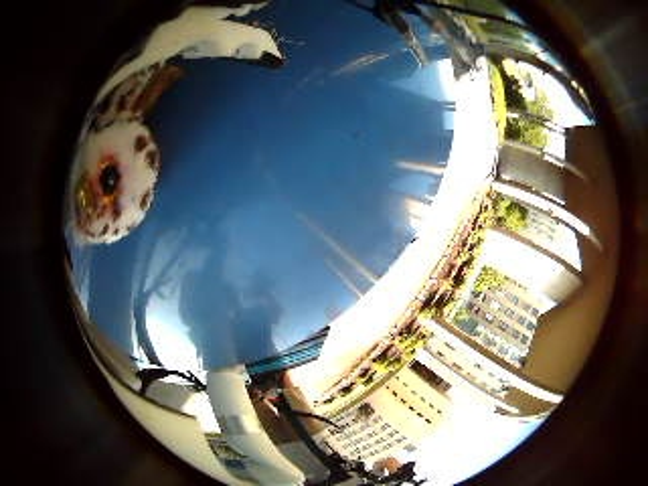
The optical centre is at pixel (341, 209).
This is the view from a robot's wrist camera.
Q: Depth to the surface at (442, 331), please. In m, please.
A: It's 3.641m away.
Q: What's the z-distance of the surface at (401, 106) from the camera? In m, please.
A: The depth is 0.180m.
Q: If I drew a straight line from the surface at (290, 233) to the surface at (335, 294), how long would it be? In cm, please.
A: That's roughly 14.3cm.
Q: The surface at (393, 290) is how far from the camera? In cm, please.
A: 250.8cm, roughly.
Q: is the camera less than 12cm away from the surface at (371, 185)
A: no
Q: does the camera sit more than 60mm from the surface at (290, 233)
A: yes
